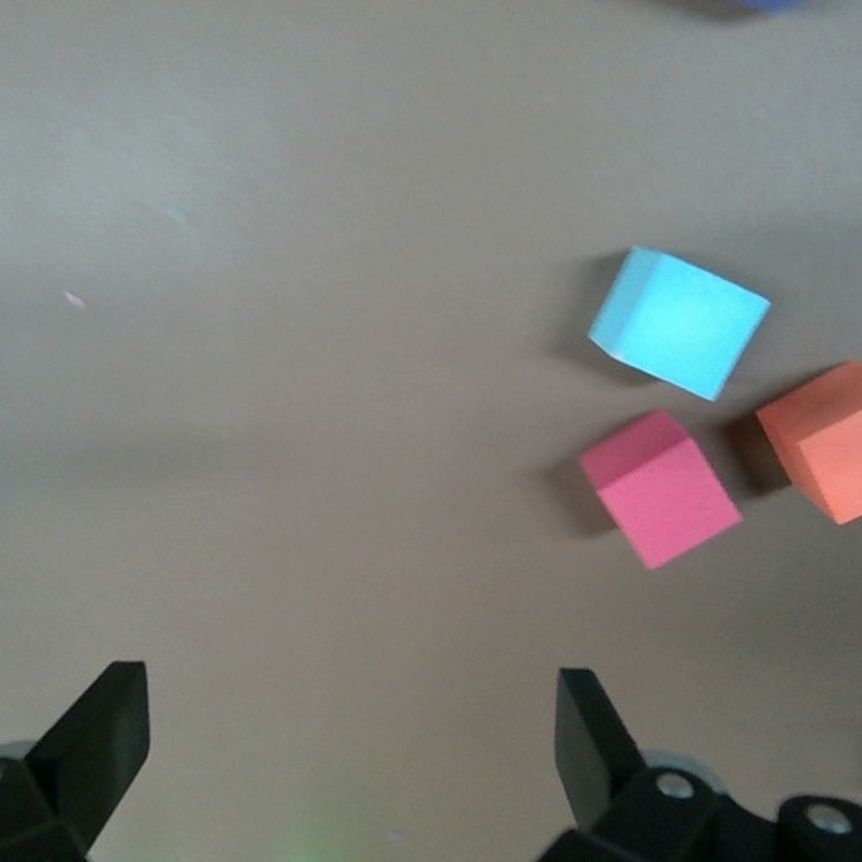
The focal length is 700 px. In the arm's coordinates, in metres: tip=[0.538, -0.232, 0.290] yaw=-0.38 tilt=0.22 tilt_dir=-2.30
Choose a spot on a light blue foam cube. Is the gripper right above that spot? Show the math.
Light blue foam cube: pixel (676, 322)
Where the gripper would land: (416, 400)
Error right in the picture ≈ 0.140 m
Error up in the picture ≈ 0.057 m
Picture right, in the arm's axes = (cos(yaw), sin(yaw)) = (cos(-0.38), sin(-0.38)) = (0.929, -0.371)
Picture up, in the arm's axes = (-sin(yaw), cos(yaw)) = (0.371, 0.929)
Move = error right × picture right + error up × picture up = 0.140 × (0.929, -0.371) + 0.057 × (0.371, 0.929) = (0.151, 0.001) m
Goal = tip + move = (0.538, -0.232) + (0.151, 0.001) = (0.689, -0.231) m
Length of the move = √(0.151² + 0.001²) = 0.151 m
Lined up (within 0.02 m)? 0.151 ≥ 0.02, so no
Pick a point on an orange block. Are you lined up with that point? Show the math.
Orange block: pixel (852, 439)
Where the gripper would land: (416, 400)
Error right in the picture ≈ 0.238 m
Error up in the picture ≈ -0.005 m
Picture right, in the arm's axes = (cos(yaw), sin(yaw)) = (cos(-0.38), sin(-0.38)) = (0.929, -0.371)
Picture up, in the arm's axes = (-sin(yaw), cos(yaw)) = (0.371, 0.929)
Move = error right × picture right + error up × picture up = 0.238 × (0.929, -0.371) + (-0.005) × (0.371, 0.929) = (0.219, -0.093) m
Goal = tip + move = (0.538, -0.232) + (0.219, -0.093) = (0.757, -0.325) m
Length of the move = √(0.219² + (-0.093)²) = 0.238 m
Lined up (within 0.02 m)? 0.238 ≥ 0.02, so no
